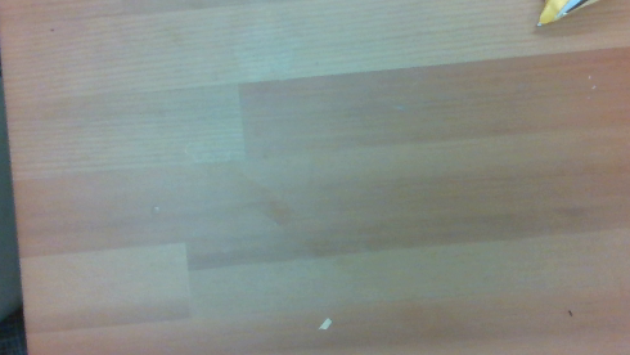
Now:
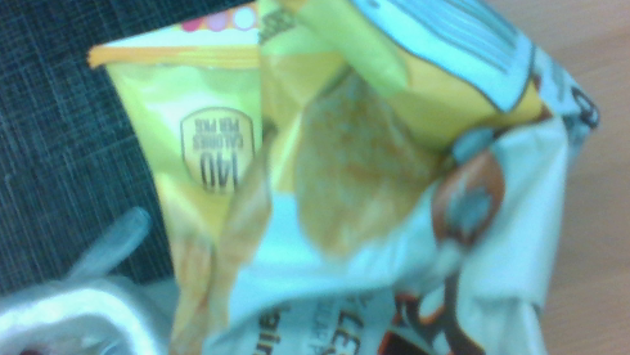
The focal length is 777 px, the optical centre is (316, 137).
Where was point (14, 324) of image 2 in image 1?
out of view
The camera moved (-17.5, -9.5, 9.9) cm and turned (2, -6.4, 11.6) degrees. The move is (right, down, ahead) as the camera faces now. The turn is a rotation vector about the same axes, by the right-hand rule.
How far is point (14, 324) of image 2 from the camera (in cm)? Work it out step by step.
Same point in image 1: out of view, so can't triangulate
Estimated depth ≈ 35.1 cm
